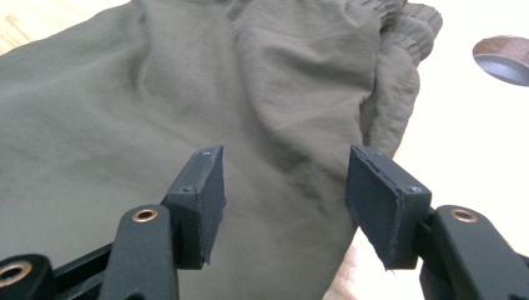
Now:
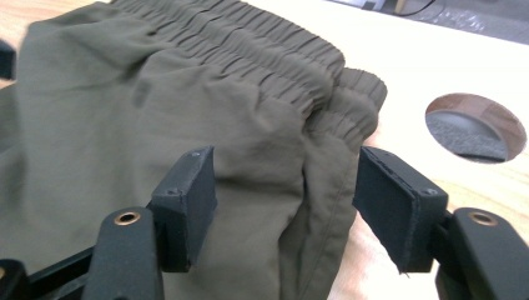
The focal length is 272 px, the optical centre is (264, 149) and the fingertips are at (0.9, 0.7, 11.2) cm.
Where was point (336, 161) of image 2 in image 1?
[401, 64]
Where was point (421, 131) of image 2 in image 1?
[468, 63]
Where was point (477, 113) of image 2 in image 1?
[519, 56]
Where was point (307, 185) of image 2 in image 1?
[377, 80]
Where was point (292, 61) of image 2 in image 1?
out of view
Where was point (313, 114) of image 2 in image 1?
[383, 29]
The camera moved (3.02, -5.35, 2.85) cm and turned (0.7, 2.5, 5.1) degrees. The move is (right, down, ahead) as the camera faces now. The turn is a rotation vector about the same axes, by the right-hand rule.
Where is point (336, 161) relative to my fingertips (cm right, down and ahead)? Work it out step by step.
Same point in image 1: (401, 64)
Lens distortion: small
Without the rotation = (401, 64) rotated by (-0.7, -2.5, -5.1) degrees = (378, 58)
Disparity in y = 58 - 161 = -103 px
Pixels from centre = 58 - 149 = -91 px
Depth = (focal length * move down - pixels from centre * move ahead) / disparity = (272 * (-5.35) - (-91) * 2.85) / (-103) = (-1455.2 - (-259.35)) / (-103) = -1195.85 / (-103) = 11.6 cm
Right of the camera = (x - centre x) * depth / focal length = (336 - 264) * 11.6 / 272 = 3.1 cm
Down from the camera = (y - centre y) * depth / focal length = (161 - 149) * 11.6 / 272 = 0.5 cm
Offset = (right, down, depth) - fingertips = (3.1, 0.5, 11.6) - (0.9, 0.7, 11.2) = (2.2, -0.2, 0.4) cm
Would the fingertips close on that exact spot? maybe
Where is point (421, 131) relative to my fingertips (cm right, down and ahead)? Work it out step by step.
Same point in image 1: (468, 63)
Lens distortion: small
Without the rotation = (468, 63) rotated by (-0.7, -2.5, -5.1) degrees = (441, 53)
Disparity in y = 53 - 131 = -78 px
Pixels from centre = 53 - 149 = -96 px
Depth = (focal length * move down - pixels from centre * move ahead) / disparity = (272 * (-5.35) - (-96) * 2.85) / (-78) = (-1455.2 - (-273.6)) / (-78) = -1181.6 / (-78) = 15.1 cm
Right of the camera = (x - centre x) * depth / focal length = (421 - 264) * 15.1 / 272 = 8.7 cm
Down from the camera = (y - centre y) * depth / focal length = (131 - 149) * 15.1 / 272 = -1.0 cm
Offset = (right, down, depth) - fingertips = (8.7, -1.0, 15.1) - (0.9, 0.7, 11.2) = (7.8, -1.7, 3.9) cm
Would the fingertips close on that exact spot? no
